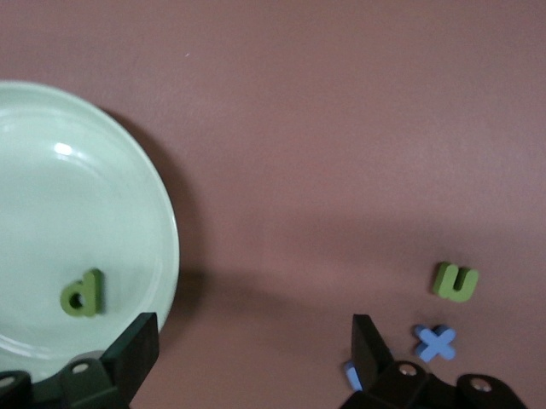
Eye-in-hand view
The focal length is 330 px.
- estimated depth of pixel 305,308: 232 millimetres.
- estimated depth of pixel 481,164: 223 millimetres.
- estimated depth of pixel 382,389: 92 millimetres.
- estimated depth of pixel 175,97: 219 millimetres.
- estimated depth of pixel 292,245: 228 millimetres.
